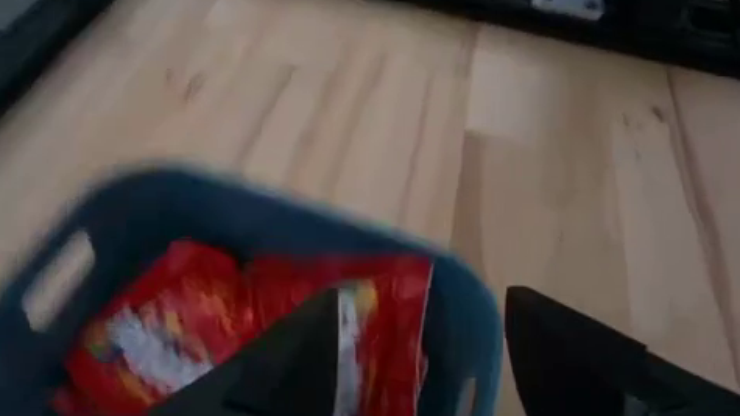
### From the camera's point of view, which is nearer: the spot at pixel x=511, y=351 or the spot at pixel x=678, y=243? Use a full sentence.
Between the spot at pixel x=511, y=351 and the spot at pixel x=678, y=243, the one that comes first in depth is the spot at pixel x=511, y=351.

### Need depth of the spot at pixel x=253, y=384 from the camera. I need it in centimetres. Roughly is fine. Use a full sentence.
From the look of it, the spot at pixel x=253, y=384 is 6 cm from the camera.

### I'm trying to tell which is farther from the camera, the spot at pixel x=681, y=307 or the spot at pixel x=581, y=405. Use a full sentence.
Of the spot at pixel x=681, y=307 and the spot at pixel x=581, y=405, the one sitting further away is the spot at pixel x=681, y=307.

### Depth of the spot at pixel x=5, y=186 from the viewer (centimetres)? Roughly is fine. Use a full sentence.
The range from the camera to the spot at pixel x=5, y=186 is 24 cm.

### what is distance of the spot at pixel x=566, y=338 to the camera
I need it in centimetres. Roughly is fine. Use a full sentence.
The spot at pixel x=566, y=338 has a depth from the camera of 8 cm.

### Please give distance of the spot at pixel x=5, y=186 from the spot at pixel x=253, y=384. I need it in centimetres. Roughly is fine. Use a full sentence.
Going straight from the spot at pixel x=5, y=186 to the spot at pixel x=253, y=384 covers 24 cm.

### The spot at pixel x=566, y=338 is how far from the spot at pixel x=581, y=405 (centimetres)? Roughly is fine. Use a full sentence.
The spot at pixel x=581, y=405 and the spot at pixel x=566, y=338 sit about 1 cm from each other.

